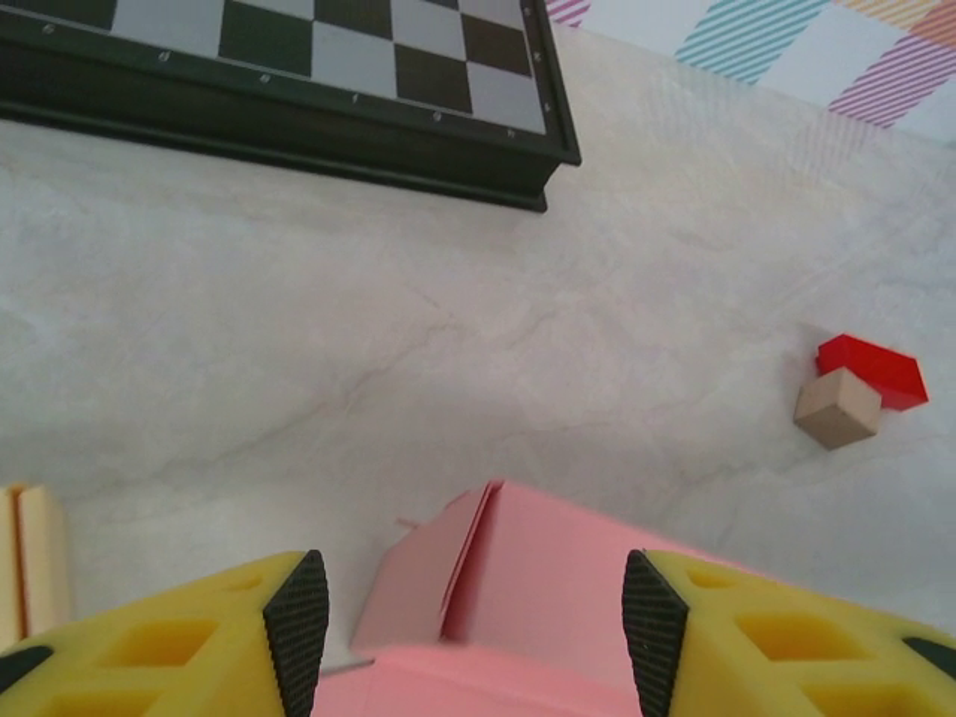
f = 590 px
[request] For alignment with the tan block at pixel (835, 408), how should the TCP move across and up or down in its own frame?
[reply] right: 20.1 cm, down: 9.2 cm
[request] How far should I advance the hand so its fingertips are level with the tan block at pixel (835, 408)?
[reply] 20.8 cm
